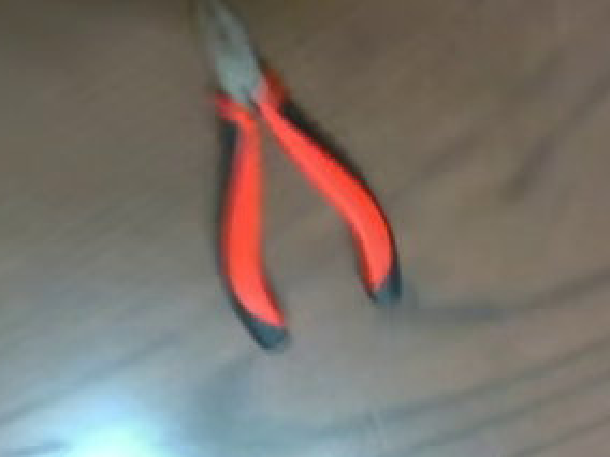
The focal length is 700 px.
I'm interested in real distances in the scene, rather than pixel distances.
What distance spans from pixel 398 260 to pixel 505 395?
6.4cm

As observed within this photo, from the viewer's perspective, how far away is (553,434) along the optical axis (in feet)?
0.876

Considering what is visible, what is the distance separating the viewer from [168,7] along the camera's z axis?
225 millimetres

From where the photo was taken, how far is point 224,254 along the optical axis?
0.236 meters

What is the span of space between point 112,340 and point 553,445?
16.4cm

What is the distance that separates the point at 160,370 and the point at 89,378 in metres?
0.025

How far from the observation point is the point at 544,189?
0.256 meters

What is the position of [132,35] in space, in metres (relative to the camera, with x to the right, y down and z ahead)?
(-0.056, -0.062, 0.223)

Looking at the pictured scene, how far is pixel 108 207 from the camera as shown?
0.227 meters

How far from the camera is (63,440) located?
23.1 cm

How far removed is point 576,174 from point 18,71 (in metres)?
0.190

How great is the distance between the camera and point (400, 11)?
0.240 meters

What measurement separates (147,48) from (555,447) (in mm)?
202

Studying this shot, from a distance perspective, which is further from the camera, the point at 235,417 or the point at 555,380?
the point at 555,380

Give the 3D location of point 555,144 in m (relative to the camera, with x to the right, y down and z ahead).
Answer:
(0.082, -0.027, 0.255)

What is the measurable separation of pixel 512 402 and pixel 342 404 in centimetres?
6.1

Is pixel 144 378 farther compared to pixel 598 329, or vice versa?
pixel 598 329

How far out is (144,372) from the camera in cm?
23.5

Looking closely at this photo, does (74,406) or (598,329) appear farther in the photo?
(598,329)

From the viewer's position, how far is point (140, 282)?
9.11 inches

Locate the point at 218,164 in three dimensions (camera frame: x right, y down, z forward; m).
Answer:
(-0.029, -0.021, 0.233)
